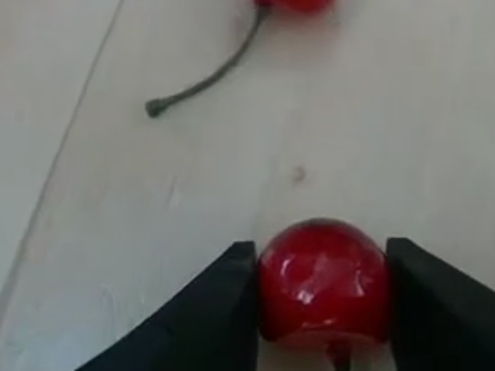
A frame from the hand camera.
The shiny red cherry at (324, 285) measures 0.8 inches across.
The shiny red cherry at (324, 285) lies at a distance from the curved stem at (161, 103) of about 2.0 inches.
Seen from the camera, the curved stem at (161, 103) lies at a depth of 4.5 inches.
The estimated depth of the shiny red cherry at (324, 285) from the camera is 3.4 inches.
